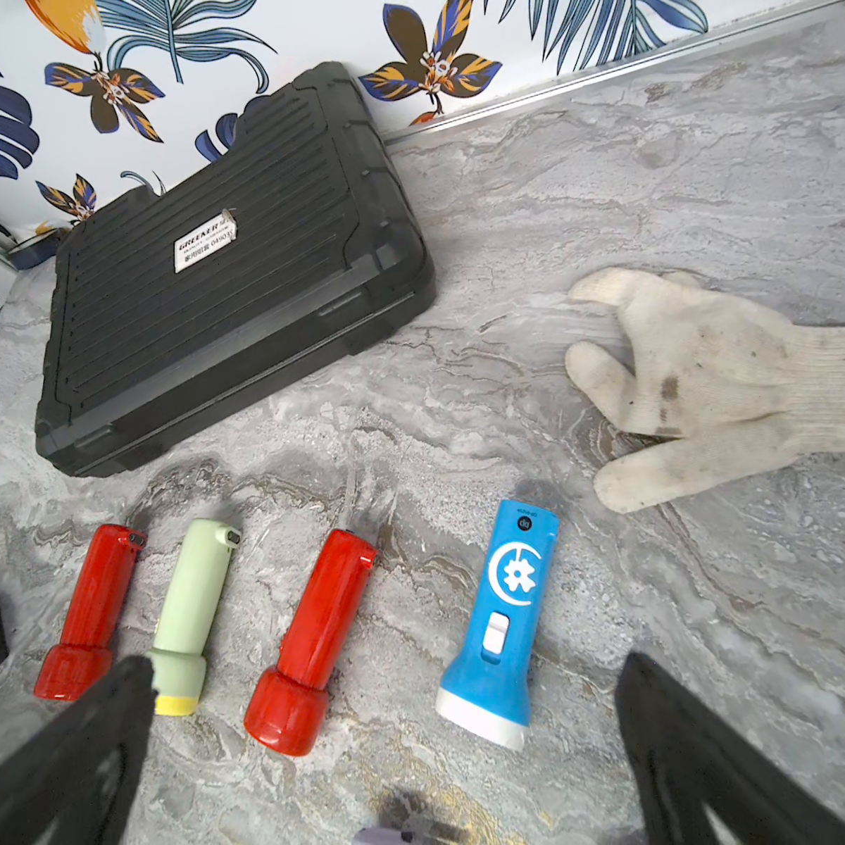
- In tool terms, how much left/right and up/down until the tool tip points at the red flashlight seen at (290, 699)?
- 6.0 cm to the left, 17.8 cm down.
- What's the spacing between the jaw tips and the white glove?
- 27.9 cm.
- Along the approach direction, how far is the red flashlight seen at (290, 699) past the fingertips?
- 11.7 cm.
